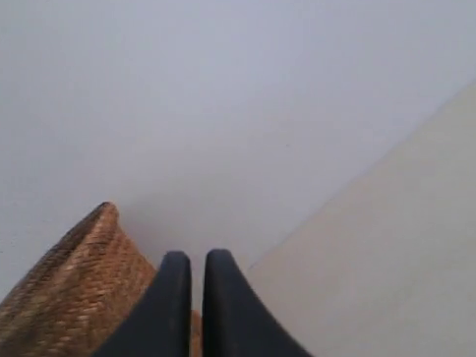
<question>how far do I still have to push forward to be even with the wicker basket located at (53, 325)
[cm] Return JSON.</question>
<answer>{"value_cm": 25.7}</answer>
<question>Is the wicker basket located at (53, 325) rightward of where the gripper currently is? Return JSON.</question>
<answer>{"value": false}</answer>
